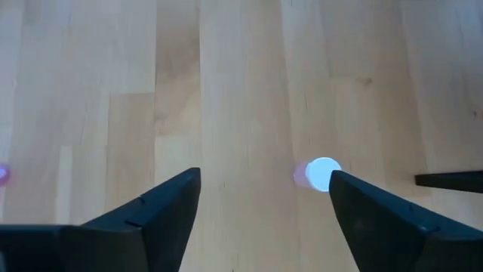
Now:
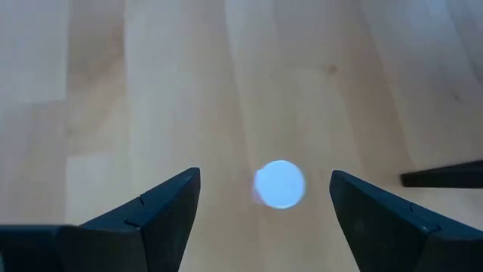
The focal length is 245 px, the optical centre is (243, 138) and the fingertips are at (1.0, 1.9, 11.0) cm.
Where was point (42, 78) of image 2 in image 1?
[137, 73]
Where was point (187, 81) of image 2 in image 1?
[248, 81]
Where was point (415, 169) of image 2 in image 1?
[428, 172]
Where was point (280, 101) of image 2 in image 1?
[321, 105]
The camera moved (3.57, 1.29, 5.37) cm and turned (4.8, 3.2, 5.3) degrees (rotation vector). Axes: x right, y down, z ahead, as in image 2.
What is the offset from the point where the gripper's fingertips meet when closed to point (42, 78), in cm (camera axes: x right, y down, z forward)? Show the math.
Same point in image 1: (137, 73)
Lens distortion: small
Corrected for the turn = (137, 73) rotated by (-4.8, -3.2, -5.3) degrees = (118, 104)
Disparity in x = 118 − 42 = 76 px
Pixels from centre = 118 − 243 = -125 px
Depth = (focal length × move right − pixels from centre × move ahead) / disparity = (245 × 3.57 − (-125) × 5.37) / 76 = (874.65 − (-671.25)) / 76 = 1545.9 / 76 = 20.3 cm
Right of the camera ≈ -16.9 cm
Down from the camera ≈ -5.0 cm
Offset = (right, down, depth) − fingertips = (-16.9, -5.0, 20.3) − (1.0, 1.9, 11.0) = (-17.9, -6.9, 9.3) cm
Is that point where the fingertips would close? no
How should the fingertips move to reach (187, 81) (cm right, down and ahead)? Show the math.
Same point in image 1: (248, 81)
Lens distortion: small
Corrected for the turn = (248, 81) rotated by (-4.8, -3.2, -5.3) degrees = (230, 103)
Disparity in x = 230 − 187 = 43 px
Pixels from centre = 230 − 243 = -13 px
Depth = (focal length × move right − pixels from centre × move ahead) / disparity = (245 × 3.57 − (-13) × 5.37) / 43 = (874.65 − (-69.81)) / 43 = 944.46 / 43 = 22.0 cm
Right of the camera = (x − centre x) × depth / focal length = (187 − 243) × 22.0 / 245 = -5.0 cm
Down from the camera = (y − centre y) × depth / focal length = (81 − 138) × 22.0 / 245 = -5.1 cm
Offset = (right, down, depth) − fingertips = (-5.0, -5.1, 22.0) − (1.0, 1.9, 11.0) = (-6.0, -7.0, 11.0) cm
Is that point where the fingertips would close? no
